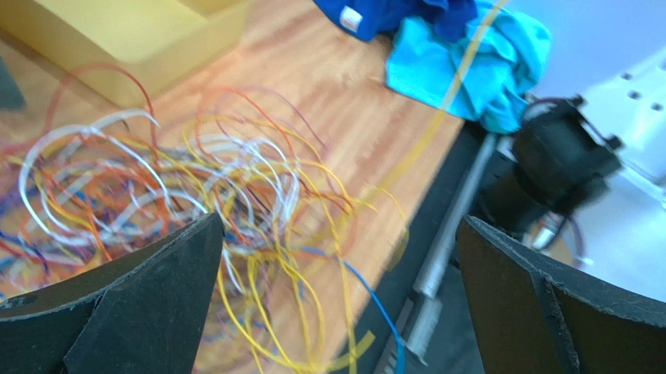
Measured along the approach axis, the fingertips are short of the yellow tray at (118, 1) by 351 mm.
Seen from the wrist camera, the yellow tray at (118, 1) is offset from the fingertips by 244 mm left.
